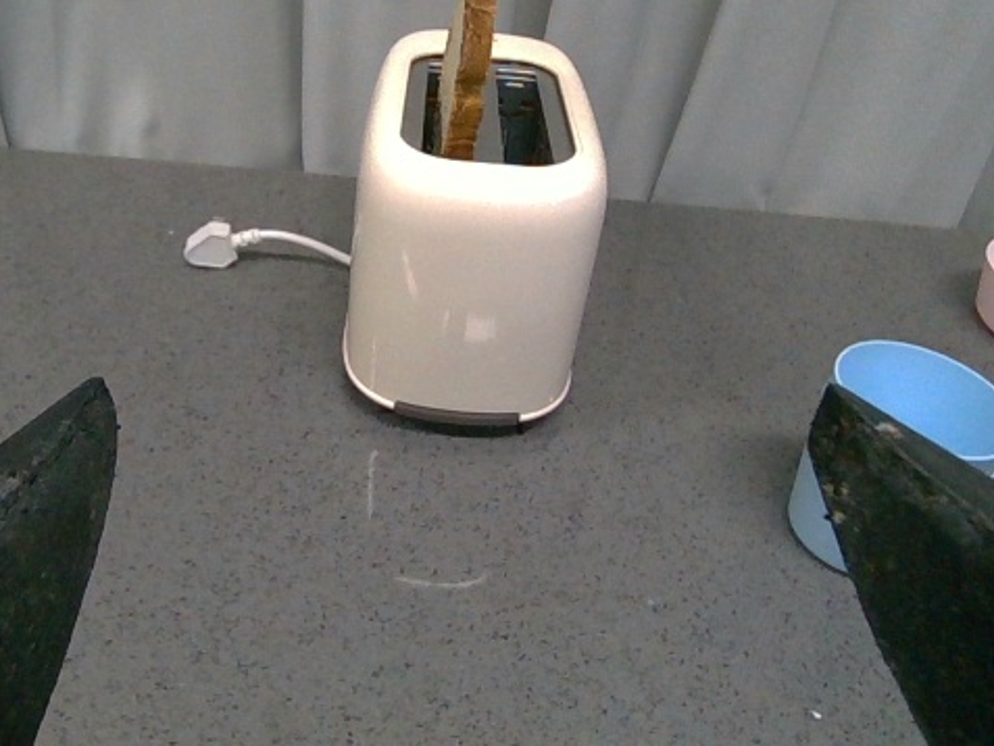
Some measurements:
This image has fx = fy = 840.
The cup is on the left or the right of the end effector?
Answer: Right, as far as I can tell.
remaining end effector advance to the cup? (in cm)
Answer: Looks like 24.8 centimetres.
